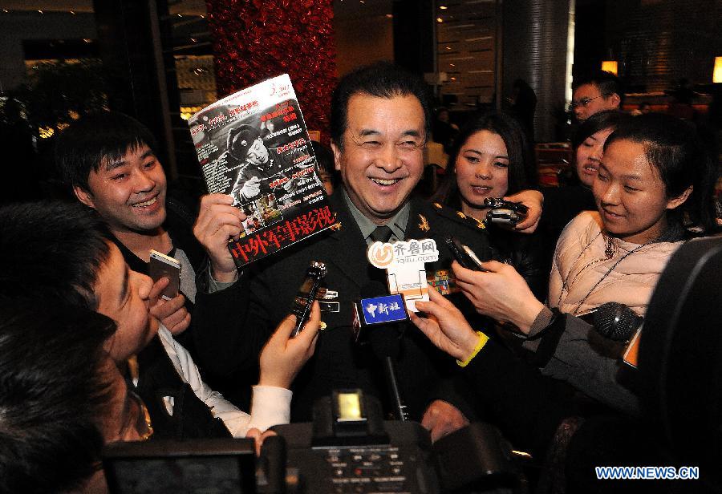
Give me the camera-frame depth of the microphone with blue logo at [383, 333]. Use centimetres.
106.2 cm
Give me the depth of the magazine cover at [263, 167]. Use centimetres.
130.0 cm
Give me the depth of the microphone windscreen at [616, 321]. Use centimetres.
112.4 cm
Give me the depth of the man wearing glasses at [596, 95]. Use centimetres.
271.8 cm
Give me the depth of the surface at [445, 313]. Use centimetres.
123.2 cm
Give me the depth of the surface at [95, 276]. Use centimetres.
104.5 cm
